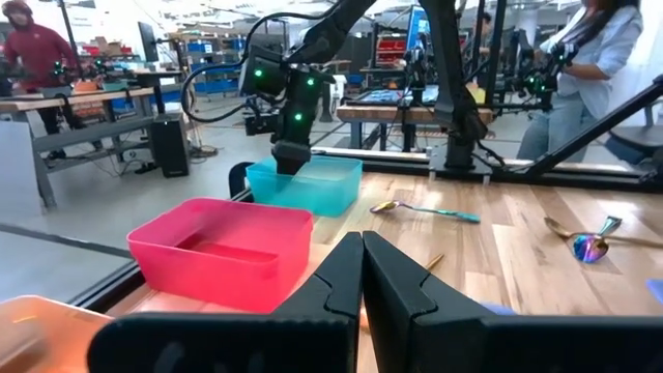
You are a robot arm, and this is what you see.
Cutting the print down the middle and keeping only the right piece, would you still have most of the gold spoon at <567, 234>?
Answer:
yes
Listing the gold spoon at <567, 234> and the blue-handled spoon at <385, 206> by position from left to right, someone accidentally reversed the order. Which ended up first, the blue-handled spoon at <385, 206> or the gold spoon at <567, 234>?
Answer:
the gold spoon
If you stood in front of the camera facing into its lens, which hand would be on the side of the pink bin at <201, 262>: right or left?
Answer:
right
